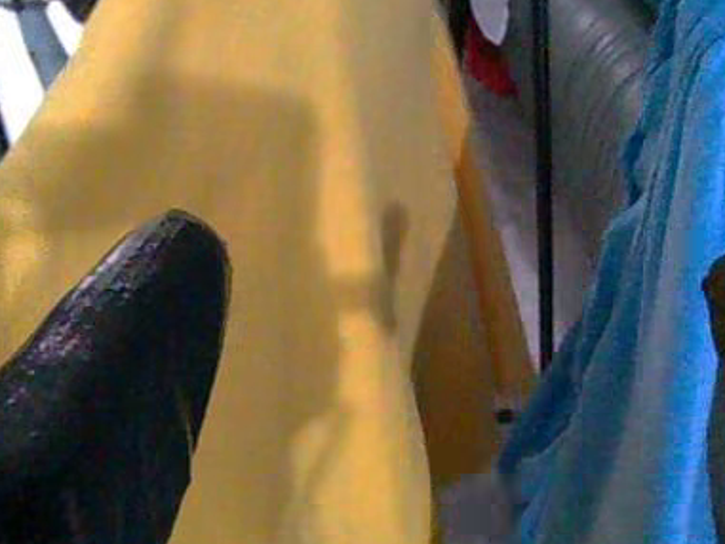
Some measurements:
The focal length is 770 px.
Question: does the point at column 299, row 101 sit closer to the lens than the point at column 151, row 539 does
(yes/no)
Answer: No.

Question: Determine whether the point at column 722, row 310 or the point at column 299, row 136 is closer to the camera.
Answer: The point at column 722, row 310 is closest.

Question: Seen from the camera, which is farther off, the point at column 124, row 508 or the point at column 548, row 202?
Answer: The more distant is the point at column 548, row 202.

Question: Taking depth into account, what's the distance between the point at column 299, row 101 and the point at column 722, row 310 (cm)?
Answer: They're about 18.0 centimetres apart.

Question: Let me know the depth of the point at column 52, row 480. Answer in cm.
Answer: Close to 6.2 centimetres.

